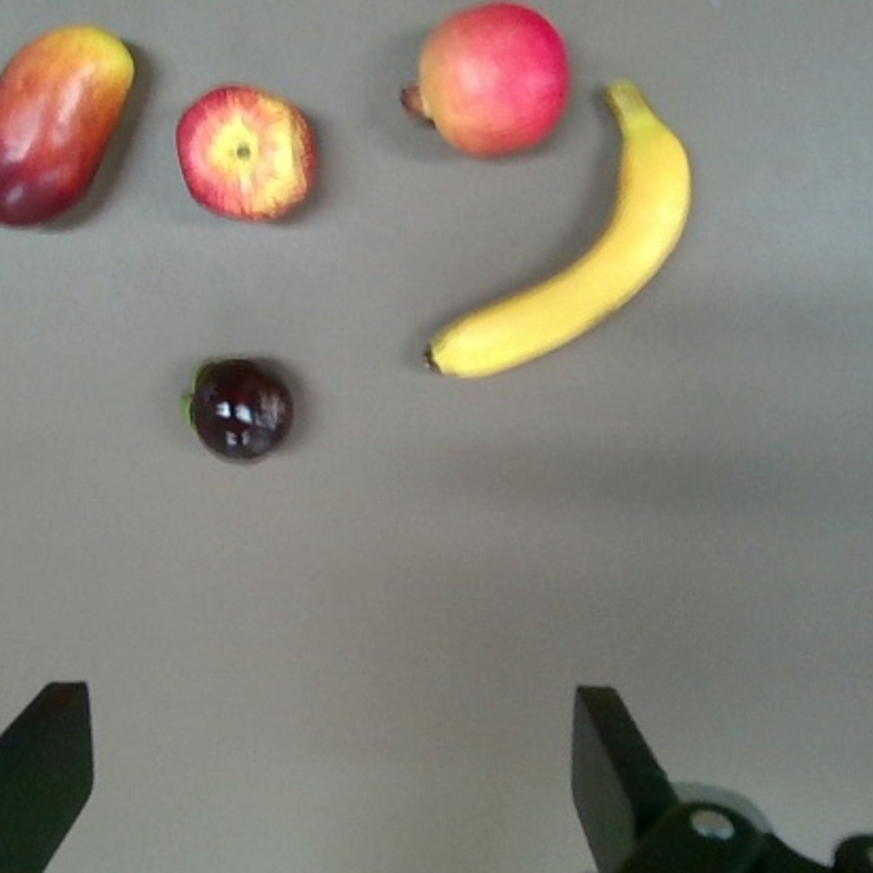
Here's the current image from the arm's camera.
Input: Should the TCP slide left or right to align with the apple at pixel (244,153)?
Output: left
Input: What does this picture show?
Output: Several pieces of fruit lie spread out on a plain grey surface, with dark gripper fingers at the bottom edge.
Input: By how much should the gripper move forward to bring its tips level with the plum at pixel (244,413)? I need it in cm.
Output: about 30.2 cm
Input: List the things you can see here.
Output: Mango, apple, pomegranate, banana, small dark round fruit, gripper fingers
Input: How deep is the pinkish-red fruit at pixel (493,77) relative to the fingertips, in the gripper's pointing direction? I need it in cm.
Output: about 25.7 cm
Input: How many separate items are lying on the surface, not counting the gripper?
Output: Five
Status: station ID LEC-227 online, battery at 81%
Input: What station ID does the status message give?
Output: LEC-227
